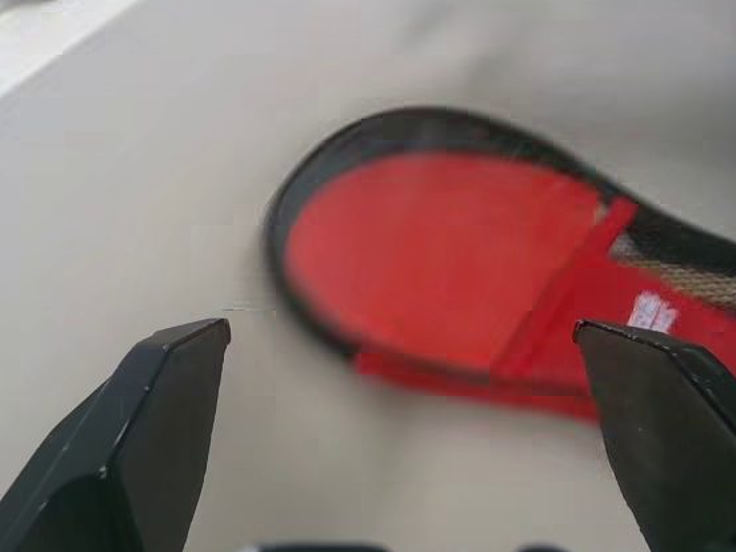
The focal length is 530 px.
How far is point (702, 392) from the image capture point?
6.9 cm

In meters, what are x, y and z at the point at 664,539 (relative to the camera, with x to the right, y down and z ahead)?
(0.042, 0.038, 0.074)

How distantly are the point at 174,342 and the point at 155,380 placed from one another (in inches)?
0.39

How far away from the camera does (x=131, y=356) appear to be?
0.07 metres

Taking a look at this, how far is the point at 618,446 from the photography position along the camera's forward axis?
8.7cm

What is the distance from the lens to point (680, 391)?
7.2 cm

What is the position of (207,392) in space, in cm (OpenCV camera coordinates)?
(-2.7, 2.0, 8.8)

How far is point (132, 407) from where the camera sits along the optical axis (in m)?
0.06

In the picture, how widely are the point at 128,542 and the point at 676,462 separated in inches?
2.87

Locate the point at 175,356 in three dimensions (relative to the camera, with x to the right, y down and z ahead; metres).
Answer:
(-0.028, 0.012, 0.075)

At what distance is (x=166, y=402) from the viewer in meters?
0.07

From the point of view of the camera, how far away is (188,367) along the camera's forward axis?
0.08 metres

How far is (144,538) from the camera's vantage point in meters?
0.06

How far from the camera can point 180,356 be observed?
76mm

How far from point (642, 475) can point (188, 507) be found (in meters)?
0.07
